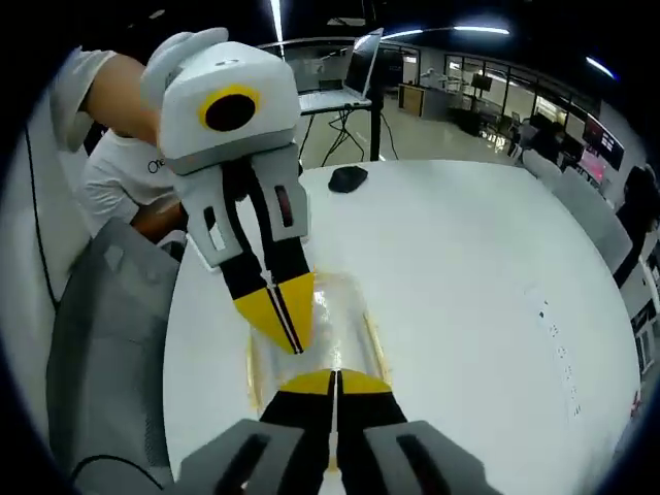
Question: How far into the scene is the point at (463,147), counting from the camera? (Unit: cm)
Answer: About 232.1 cm.

Question: How big is the depth gap between the point at (222,345) and the point at (284,185)? (Unit: cm)
Answer: About 11.4 cm.

Question: Camera distance of the point at (454,301)? (Unit: cm)
Answer: About 25.8 cm.

Question: Distance, the point at (436,396) to the point at (454,301)? (Unit: cm)
Answer: About 13.0 cm.

Question: does the camera sit more than 6 cm from the point at (264,151)
(yes/no)
Answer: Yes.

Question: Does the gap between the lens and the point at (436,396) exceed 31 cm? (yes/no)
Answer: No.

